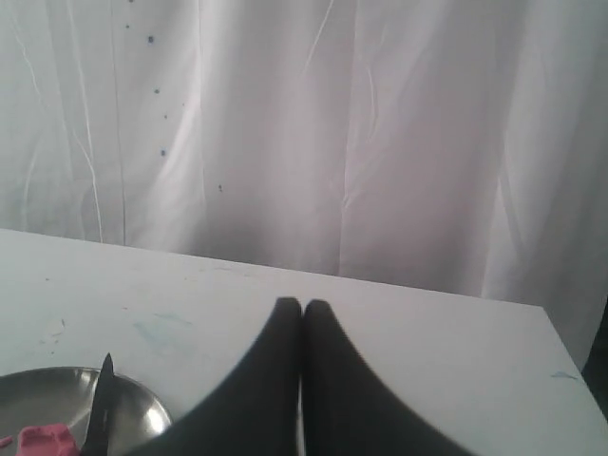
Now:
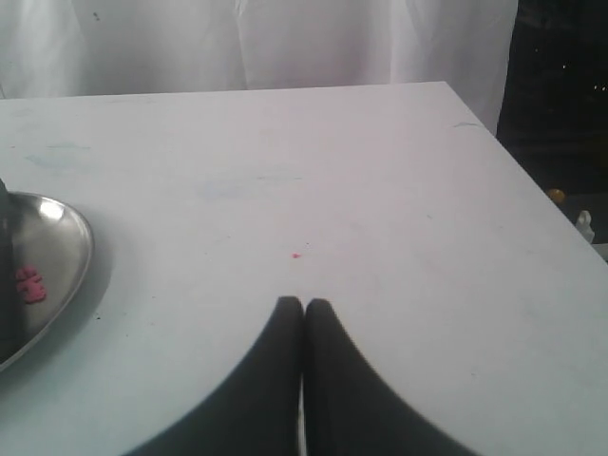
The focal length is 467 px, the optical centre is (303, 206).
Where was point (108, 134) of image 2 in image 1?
[207, 303]
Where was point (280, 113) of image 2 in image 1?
[369, 311]
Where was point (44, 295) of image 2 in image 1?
out of view
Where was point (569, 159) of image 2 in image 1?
out of view
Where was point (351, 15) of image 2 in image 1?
[451, 224]
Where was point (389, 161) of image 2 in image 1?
[479, 409]
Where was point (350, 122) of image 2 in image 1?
[439, 339]
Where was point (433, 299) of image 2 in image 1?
out of view
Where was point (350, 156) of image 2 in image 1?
[437, 389]
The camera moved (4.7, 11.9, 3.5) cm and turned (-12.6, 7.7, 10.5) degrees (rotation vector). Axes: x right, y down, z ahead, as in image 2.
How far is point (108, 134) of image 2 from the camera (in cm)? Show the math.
In image 1: (207, 303)
Lens distortion: small
With the camera's turn undone = (207, 303) rotated by (12.6, -7.7, -10.5) degrees = (153, 223)
Shift in y = 223 - 134 = 89 px
Pixels from centre = 223 - 206 = 17 px
Depth = (focal length * move down - pixels from centre * move ahead) / shift = (467 * 11.9 - 17 * 3.5) / 89 = (5557.3 - 59.5) / 89 = 5497.8 / 89 = 61.8 cm
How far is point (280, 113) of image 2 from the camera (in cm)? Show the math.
In image 1: (369, 311)
Lens distortion: small
With the camera's turn undone = (369, 311) rotated by (12.6, -7.7, -10.5) degrees = (313, 199)
Shift in y = 199 - 113 = 86 px
Pixels from centre = 199 - 206 = -7 px
Depth = (focal length * move down - pixels from centre * move ahead) / shift = (467 * 11.9 - (-7) * 3.5) / 86 = (5557.3 - (-24.5)) / 86 = 5581.8 / 86 = 64.9 cm
